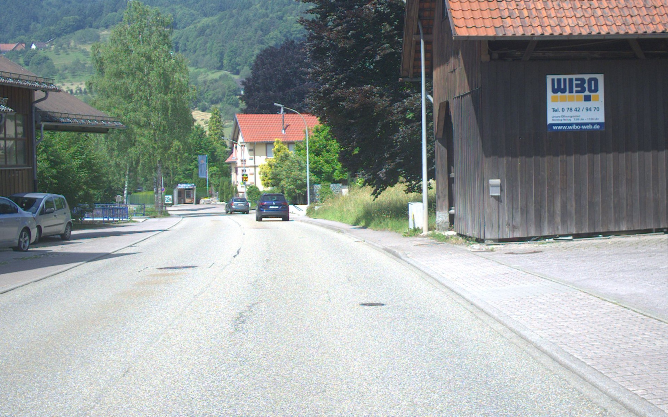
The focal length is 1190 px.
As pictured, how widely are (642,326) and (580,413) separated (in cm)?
439

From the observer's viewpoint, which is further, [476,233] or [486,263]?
[476,233]

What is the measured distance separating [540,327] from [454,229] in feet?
71.4

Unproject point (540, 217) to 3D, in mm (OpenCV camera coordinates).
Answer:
(4696, 303, 26840)

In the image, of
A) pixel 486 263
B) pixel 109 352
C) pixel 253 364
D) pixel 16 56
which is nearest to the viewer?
pixel 253 364

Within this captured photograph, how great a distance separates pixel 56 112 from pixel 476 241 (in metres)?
20.9

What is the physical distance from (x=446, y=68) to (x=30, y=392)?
26.2m

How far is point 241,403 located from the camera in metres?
8.45

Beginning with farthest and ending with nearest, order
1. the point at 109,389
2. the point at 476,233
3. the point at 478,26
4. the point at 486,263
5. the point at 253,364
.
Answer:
the point at 476,233, the point at 478,26, the point at 486,263, the point at 253,364, the point at 109,389

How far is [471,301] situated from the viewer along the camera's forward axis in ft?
53.2

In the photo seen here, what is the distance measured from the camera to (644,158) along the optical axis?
26831 mm

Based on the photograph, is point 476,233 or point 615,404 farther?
point 476,233

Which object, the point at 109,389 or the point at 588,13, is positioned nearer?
the point at 109,389

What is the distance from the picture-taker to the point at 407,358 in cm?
1072

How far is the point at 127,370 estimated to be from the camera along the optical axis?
9.88m

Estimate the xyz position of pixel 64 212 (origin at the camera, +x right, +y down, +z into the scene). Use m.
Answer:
(-8.61, 0.27, 38.47)

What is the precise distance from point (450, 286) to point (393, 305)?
3.33m

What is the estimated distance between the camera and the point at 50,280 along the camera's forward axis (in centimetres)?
2197

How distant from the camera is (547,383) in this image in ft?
31.1

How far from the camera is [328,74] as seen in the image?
137 feet

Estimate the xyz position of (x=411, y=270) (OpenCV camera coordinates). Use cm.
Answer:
(146, 122, 2192)

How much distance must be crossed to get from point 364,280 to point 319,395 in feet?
35.7

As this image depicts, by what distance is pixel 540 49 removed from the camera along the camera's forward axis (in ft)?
87.6
